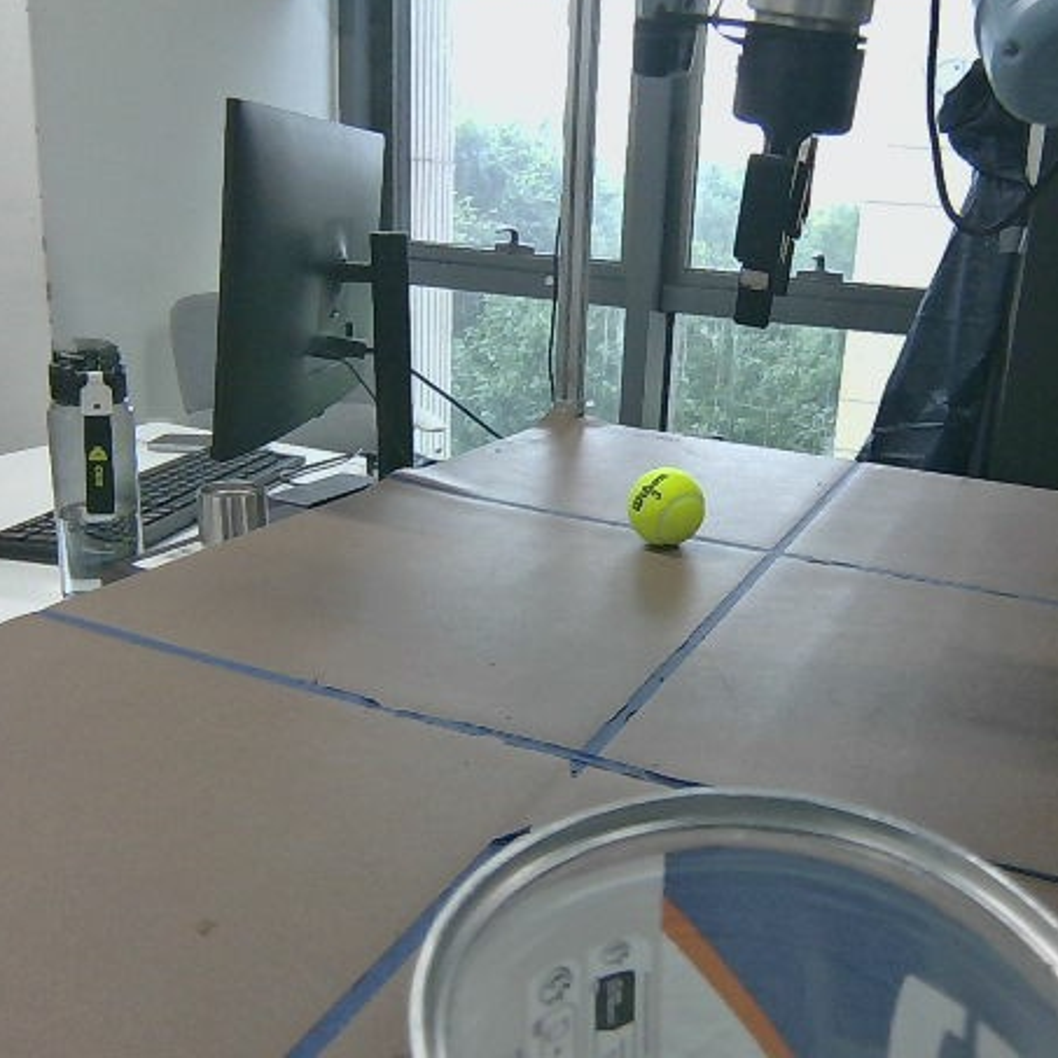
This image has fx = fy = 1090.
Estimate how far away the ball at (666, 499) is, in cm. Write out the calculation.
Actual size: about 6.6 cm
Edge pixels: (666, 468), (666, 545)
Size in the image = 545 - 468 = 77 px
Distance = focal length * actual size / size in the image = 1090 * 6.6 / 77 = 93.4 cm
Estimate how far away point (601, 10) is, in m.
1.27
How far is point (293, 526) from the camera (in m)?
0.93
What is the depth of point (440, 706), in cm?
63.4
